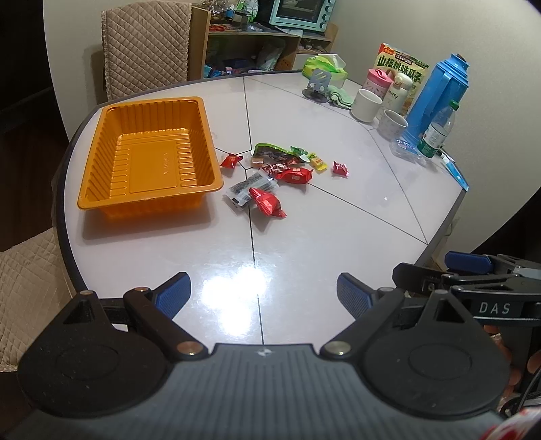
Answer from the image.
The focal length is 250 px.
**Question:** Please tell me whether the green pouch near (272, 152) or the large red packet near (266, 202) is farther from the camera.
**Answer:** The green pouch

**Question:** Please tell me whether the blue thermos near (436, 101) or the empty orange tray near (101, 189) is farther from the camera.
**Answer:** The blue thermos

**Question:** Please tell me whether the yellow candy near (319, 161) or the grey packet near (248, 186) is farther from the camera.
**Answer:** The yellow candy

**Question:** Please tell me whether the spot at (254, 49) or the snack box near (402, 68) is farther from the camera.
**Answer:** The spot at (254, 49)

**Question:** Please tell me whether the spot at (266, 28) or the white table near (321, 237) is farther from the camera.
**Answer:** The spot at (266, 28)

